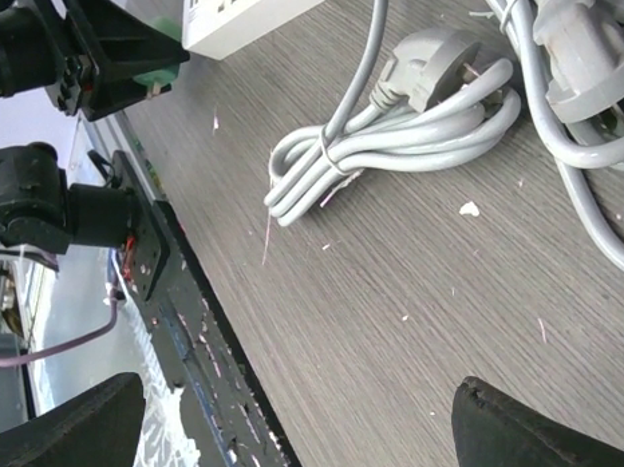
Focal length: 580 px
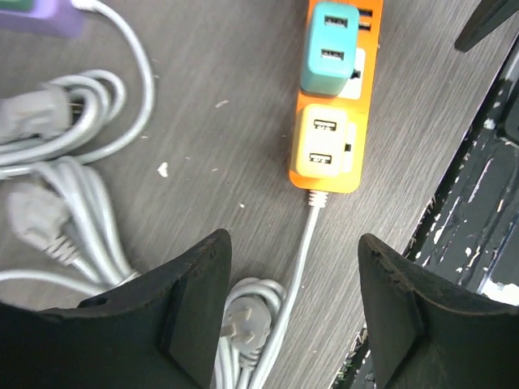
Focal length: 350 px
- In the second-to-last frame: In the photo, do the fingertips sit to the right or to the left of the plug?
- left
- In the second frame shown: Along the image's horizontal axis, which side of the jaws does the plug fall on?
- left
